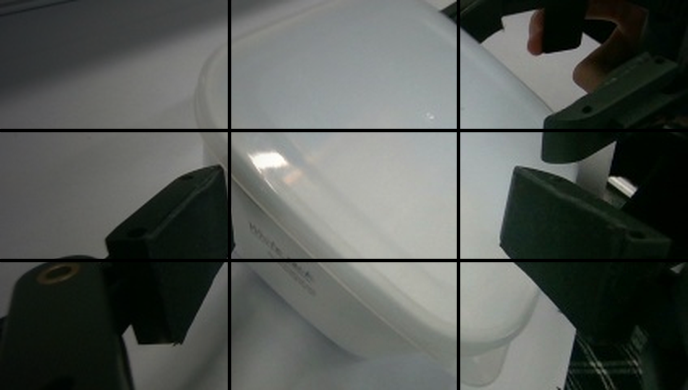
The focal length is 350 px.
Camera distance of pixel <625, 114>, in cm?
The camera is 12.4 cm from pixel <625, 114>.
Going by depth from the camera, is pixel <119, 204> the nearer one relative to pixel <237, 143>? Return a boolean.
False
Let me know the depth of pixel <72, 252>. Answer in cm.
It's about 12.1 cm away.
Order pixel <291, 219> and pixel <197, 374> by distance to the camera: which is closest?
Going with pixel <291, 219>.
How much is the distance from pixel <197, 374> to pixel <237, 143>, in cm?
My estimate is 7.7 cm.
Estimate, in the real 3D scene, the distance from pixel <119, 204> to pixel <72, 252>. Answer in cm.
Around 2.3 cm, point to point.
